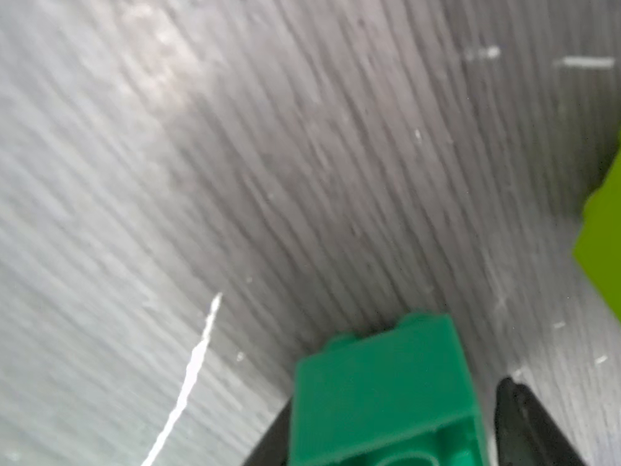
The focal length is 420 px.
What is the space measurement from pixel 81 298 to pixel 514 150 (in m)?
0.08

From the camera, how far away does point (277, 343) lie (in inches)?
3.58

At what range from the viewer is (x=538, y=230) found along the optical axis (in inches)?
2.89

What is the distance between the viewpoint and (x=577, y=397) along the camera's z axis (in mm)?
107

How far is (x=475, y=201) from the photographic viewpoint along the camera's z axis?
0.07 metres

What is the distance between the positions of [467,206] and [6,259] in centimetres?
7.4

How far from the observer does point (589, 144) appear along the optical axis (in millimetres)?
62

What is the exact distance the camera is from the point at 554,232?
73 millimetres

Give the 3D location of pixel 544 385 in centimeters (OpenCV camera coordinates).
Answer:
(6.1, 3.8, 10.3)

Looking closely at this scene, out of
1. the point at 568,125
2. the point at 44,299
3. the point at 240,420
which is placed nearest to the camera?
the point at 568,125

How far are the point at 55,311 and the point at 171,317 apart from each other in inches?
0.71

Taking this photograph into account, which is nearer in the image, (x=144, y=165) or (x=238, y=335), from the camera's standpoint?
(x=144, y=165)

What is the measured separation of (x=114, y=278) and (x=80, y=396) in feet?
0.10

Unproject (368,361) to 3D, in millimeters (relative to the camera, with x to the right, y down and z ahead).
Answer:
(11, 21, 77)

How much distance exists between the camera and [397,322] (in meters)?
0.09

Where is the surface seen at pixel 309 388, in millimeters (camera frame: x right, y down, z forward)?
(1, 25, 78)

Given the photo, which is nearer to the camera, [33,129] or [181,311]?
[33,129]

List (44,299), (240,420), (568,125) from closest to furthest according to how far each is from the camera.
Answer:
(568,125), (44,299), (240,420)

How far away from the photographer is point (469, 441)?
0.253 ft

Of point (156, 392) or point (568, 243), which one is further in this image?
point (156, 392)

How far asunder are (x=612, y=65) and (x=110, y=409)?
0.11 metres

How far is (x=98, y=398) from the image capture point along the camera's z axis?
0.10 m

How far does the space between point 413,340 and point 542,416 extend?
0.03 meters
